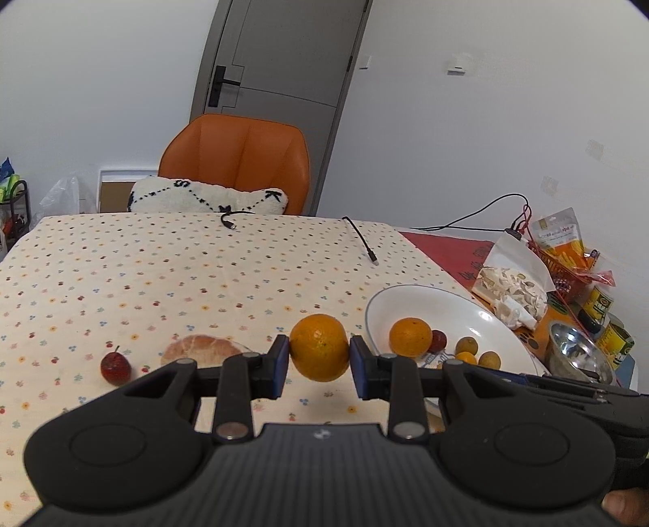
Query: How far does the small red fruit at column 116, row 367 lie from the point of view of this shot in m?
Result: 0.176
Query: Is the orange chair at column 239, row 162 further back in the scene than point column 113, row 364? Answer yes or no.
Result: yes
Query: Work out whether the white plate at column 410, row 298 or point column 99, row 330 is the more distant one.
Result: white plate at column 410, row 298
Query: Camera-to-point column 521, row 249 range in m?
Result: 0.415
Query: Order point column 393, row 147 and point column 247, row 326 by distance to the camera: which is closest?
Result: point column 247, row 326
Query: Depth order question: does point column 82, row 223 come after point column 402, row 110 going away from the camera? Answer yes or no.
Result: no
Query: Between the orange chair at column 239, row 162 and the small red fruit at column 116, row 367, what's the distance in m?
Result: 0.838
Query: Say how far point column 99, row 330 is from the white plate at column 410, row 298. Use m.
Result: 0.335
